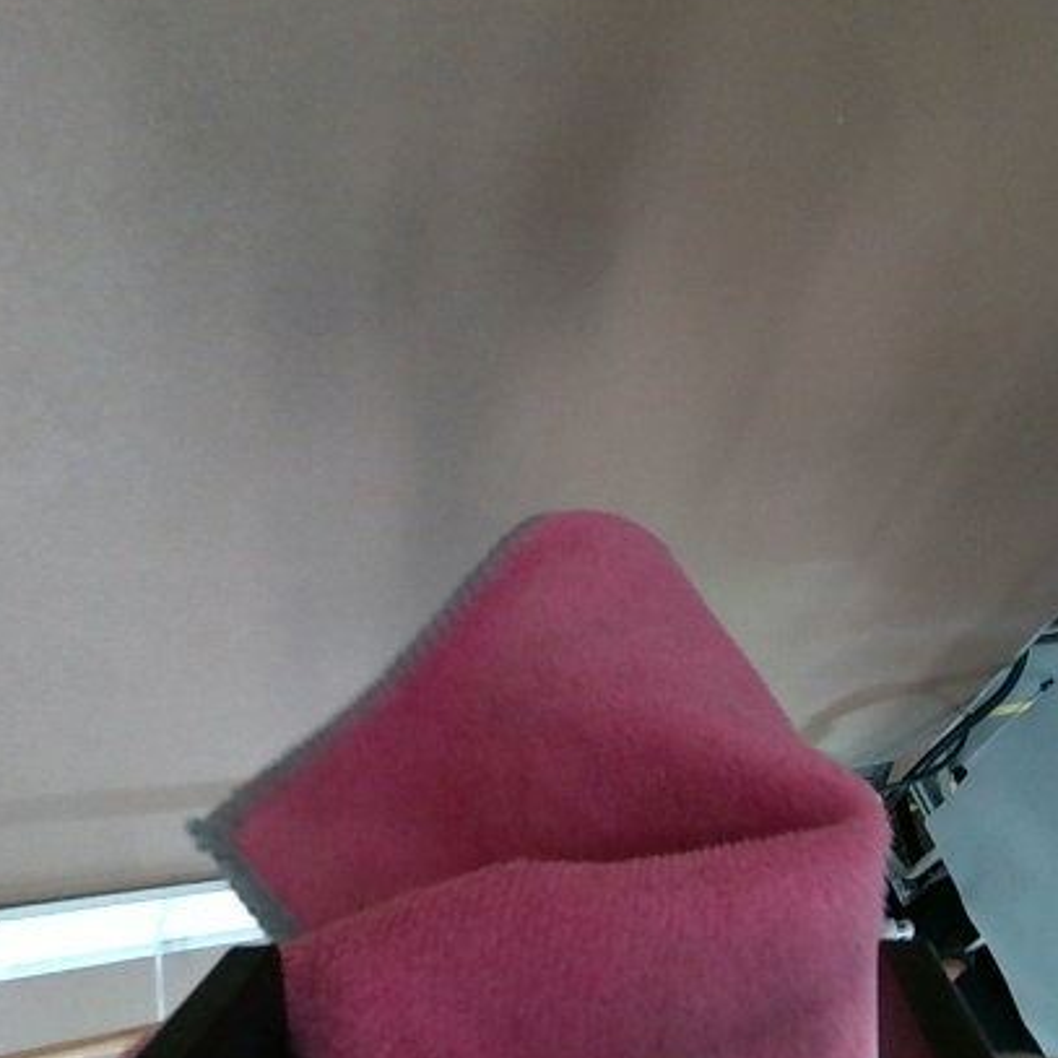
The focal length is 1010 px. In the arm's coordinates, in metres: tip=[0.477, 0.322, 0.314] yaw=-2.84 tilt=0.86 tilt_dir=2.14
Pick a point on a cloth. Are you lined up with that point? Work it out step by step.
Cloth: at (567, 887)
Spot straight below the gripper: (584, 952)
Gap right in the picture ≈ -0.001 m
Gap up in the picture ≈ 0.020 m
Picture right, in the arm's axes = (cos(yaw), sin(yaw)) = (cos(-2.84), sin(-2.84)) = (-0.955, -0.297)
Picture up, in the arm's axes = (-sin(yaw), cos(yaw)) = (0.297, -0.955)
Move = gap right · picture right + gap up · picture up = -0.001 · (-0.955, -0.297) + 0.020 · (0.297, -0.955) = (0.007, -0.019) m
New position = tip + move = (0.477, 0.322) + (0.007, -0.019) = (0.484, 0.303) m
Distance to move = √(0.007² + (-0.019)²) = 0.02025 m
Lined up (within 0.02 m)? 0.02025 ≥ 0.02, so no
